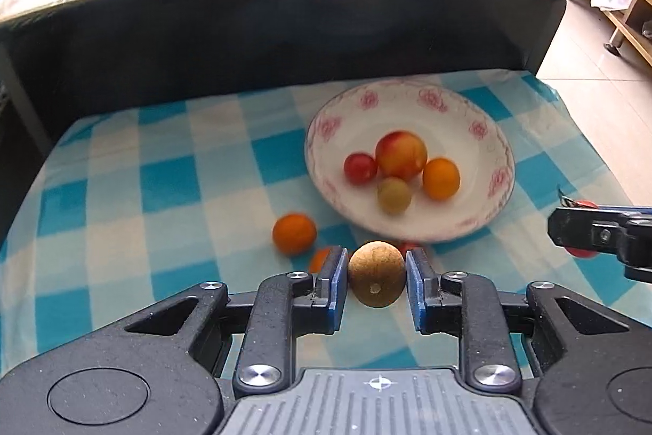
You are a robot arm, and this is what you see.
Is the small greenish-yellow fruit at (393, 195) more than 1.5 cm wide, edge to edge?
Yes.

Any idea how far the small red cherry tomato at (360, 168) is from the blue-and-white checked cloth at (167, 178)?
Approximately 17.6 cm.

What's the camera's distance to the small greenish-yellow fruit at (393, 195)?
Approximately 31.4 cm.

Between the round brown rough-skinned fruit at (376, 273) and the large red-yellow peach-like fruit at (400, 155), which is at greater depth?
The large red-yellow peach-like fruit.

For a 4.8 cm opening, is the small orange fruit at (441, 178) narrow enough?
Yes.

